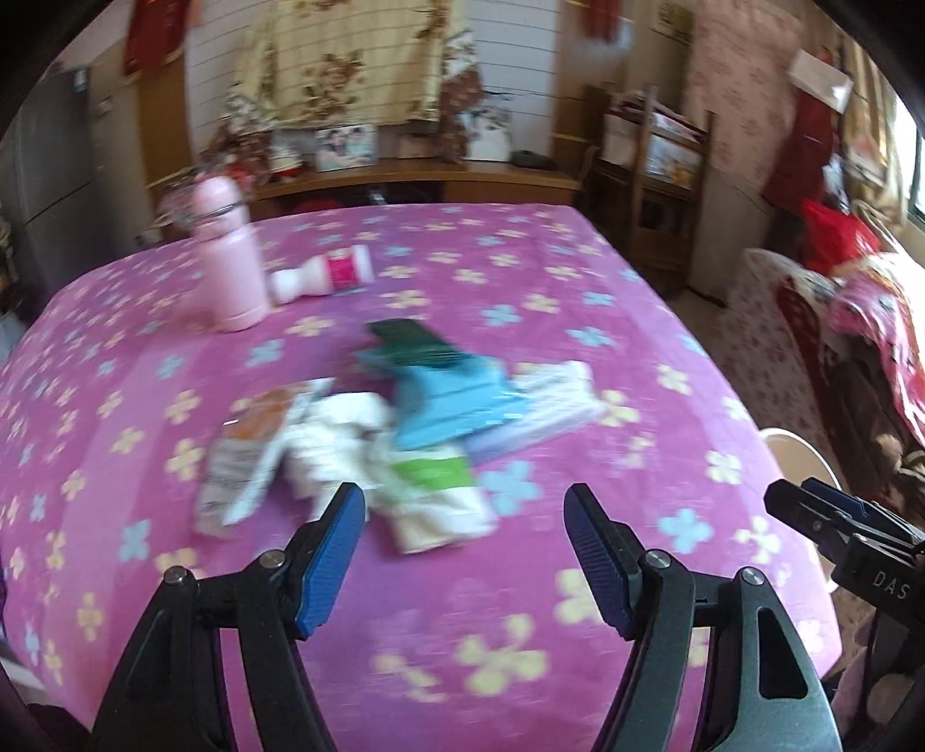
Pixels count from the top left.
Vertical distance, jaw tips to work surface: 0.081 m
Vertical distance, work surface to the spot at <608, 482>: 0.000 m
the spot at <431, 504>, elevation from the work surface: 0.022 m
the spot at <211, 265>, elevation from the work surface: 0.084 m
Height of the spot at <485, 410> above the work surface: 0.035 m
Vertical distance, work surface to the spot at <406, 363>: 0.045 m
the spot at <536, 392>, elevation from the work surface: 0.021 m
